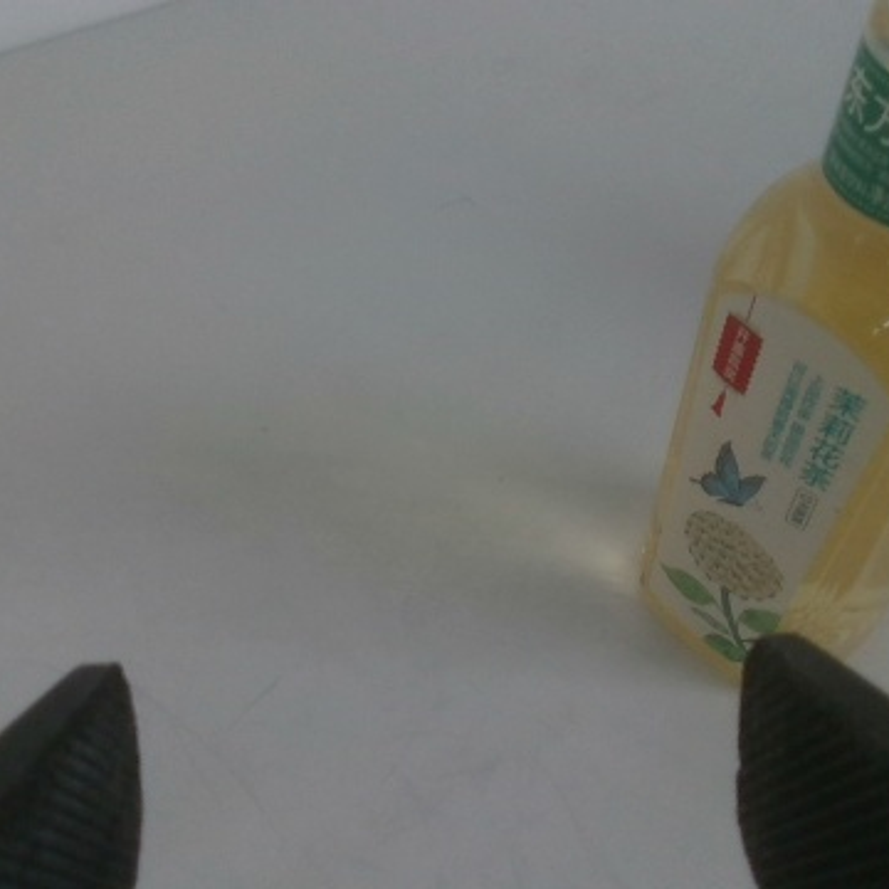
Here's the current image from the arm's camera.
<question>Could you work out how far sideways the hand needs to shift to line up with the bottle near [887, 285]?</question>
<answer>right by 3.2 inches</answer>
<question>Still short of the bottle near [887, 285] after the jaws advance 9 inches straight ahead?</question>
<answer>no</answer>
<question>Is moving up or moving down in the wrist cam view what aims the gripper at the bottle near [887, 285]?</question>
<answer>up</answer>
